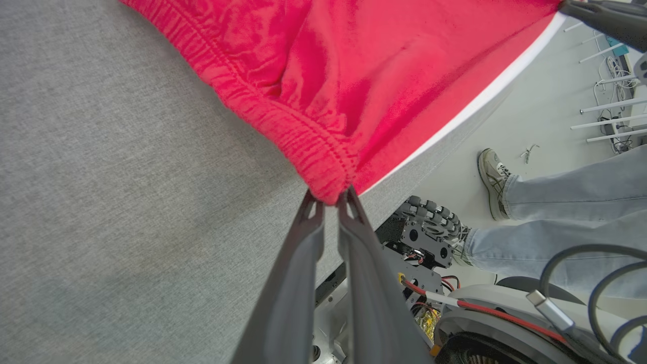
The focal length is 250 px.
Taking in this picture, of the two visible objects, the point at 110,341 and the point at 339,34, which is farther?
the point at 339,34

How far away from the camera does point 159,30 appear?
14.5 centimetres

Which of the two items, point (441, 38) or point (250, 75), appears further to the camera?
point (441, 38)

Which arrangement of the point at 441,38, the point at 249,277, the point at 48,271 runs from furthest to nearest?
the point at 441,38
the point at 249,277
the point at 48,271

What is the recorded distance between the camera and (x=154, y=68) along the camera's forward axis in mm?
150

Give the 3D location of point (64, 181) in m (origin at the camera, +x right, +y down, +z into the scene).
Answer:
(-0.138, 0.004, 0.126)

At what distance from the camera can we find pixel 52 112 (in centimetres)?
12.5

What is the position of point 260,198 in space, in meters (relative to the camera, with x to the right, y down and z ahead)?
(-0.046, 0.019, 0.180)

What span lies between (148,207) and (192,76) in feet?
0.29

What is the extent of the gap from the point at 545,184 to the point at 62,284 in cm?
109.5

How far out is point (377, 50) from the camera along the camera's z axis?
200 millimetres

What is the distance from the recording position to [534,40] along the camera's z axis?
206mm

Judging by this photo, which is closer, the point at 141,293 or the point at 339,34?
the point at 141,293

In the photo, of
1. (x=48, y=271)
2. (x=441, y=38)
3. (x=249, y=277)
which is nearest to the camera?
(x=48, y=271)

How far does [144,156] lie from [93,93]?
1.69 inches

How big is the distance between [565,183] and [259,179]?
3.146 ft

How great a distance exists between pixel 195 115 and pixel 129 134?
38mm

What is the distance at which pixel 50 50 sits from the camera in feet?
0.41

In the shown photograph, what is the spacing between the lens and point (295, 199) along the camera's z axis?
19.4 centimetres

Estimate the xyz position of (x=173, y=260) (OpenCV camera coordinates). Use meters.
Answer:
(-0.093, 0.054, 0.151)

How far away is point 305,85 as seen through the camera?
15.8cm

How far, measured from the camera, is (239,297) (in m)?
0.17

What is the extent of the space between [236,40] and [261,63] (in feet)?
0.06
